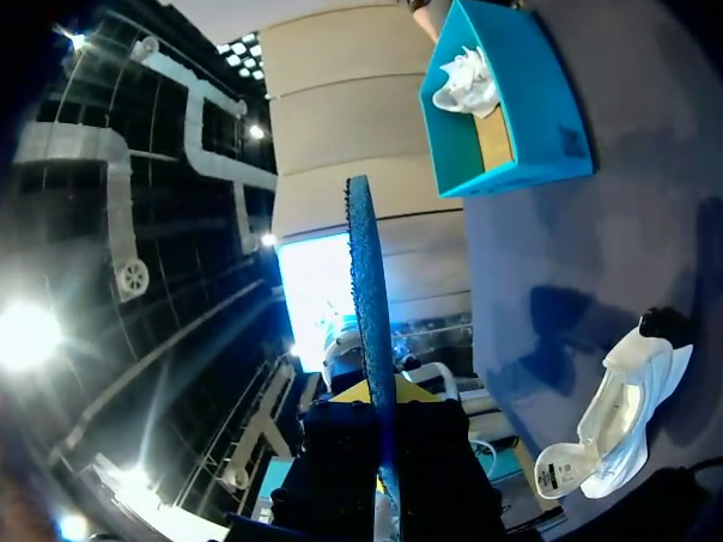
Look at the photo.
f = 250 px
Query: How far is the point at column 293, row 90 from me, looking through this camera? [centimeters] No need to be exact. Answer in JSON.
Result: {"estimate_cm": 184}
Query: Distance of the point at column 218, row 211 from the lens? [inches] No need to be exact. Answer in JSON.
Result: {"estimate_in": 167}
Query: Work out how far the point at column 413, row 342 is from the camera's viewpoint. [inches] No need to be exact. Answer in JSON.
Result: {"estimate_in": 88}
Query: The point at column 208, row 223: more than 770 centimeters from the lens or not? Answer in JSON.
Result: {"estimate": false}
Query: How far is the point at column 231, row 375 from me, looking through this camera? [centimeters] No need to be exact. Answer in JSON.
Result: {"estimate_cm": 380}
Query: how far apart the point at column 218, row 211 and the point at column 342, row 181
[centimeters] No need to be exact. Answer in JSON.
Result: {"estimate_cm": 347}
